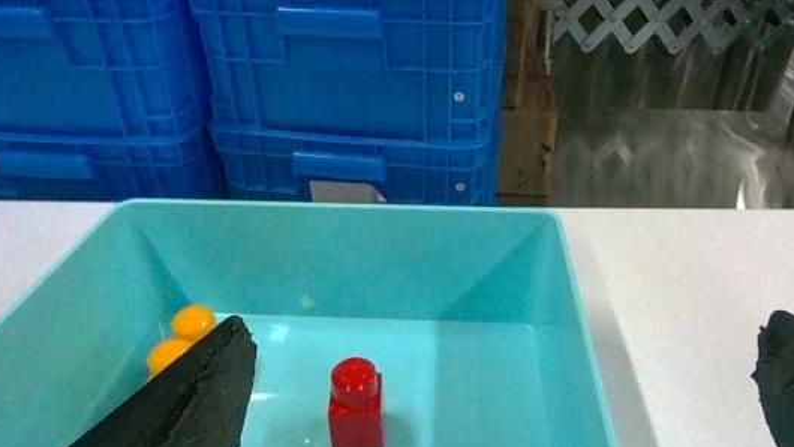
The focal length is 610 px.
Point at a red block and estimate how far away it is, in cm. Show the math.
Pixel: (355, 407)
Endpoints: (328, 408), (382, 406)
Apparent size = √((382 − 328)² + (408 − 406)²) = 54 px
True size ≈ 3.1 cm
Depth = focal length × true size / apparent size = 610 × 3.1 / 54 = 35.0 cm
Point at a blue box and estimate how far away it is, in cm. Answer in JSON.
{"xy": [333, 60], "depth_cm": 61.8}
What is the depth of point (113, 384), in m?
0.402
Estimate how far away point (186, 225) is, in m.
0.433
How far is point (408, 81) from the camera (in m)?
0.621
